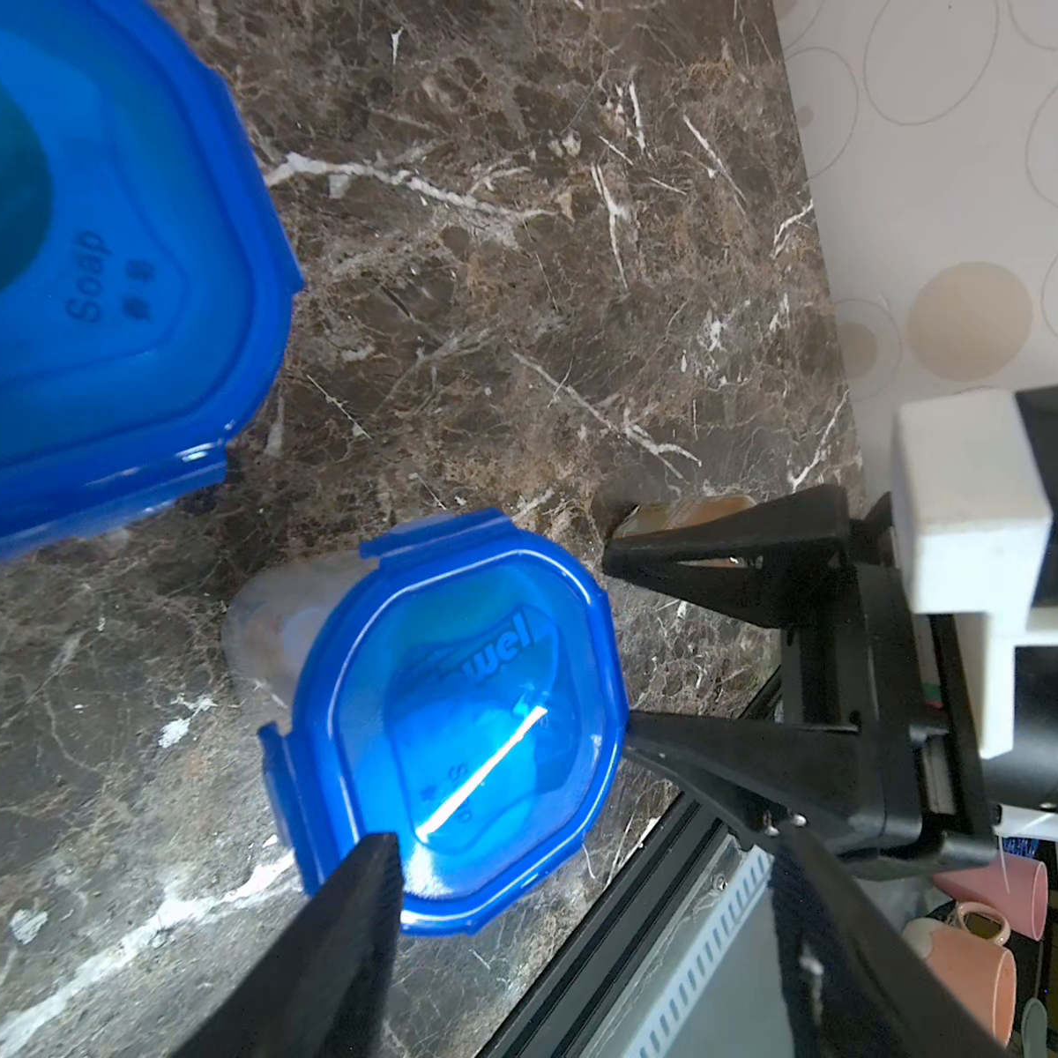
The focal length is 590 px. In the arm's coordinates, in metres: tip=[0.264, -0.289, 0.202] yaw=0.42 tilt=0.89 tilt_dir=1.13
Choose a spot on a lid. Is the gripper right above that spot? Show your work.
Lid: at (26, 277)
Where the gripper would land: (436, 783)
Offset right in the picture ≈ -0.070 m
Offset up in the picture ≈ 0.084 m
Picture right, in the arm's axes = (cos(yaw), sin(yaw)) = (cos(0.42), sin(0.42)) = (0.913, 0.408)
Picture up, in the arm's axes = (-sin(yaw), cos(yaw)) = (-0.408, 0.913)
Move = offset right × picture right + offset up × picture up = -0.070 × (0.913, 0.408) + 0.084 × (-0.408, 0.913) = (-0.098, 0.048) m
New position = tip + move = (0.264, -0.289) + (-0.098, 0.048) = (0.166, -0.241) m
Length of the move = √((-0.098)² + 0.048²) = 0.109 m
Lined up (within 0.02 m)? 0.109 ≥ 0.02, so no
